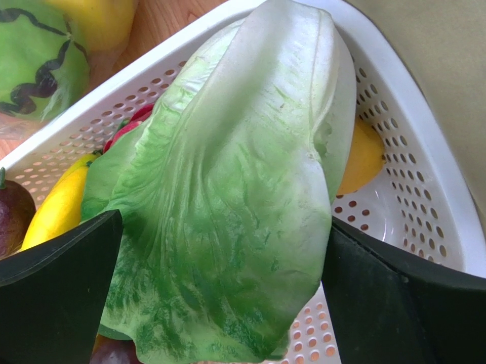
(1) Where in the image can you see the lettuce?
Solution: column 230, row 189
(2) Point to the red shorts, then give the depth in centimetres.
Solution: not in view
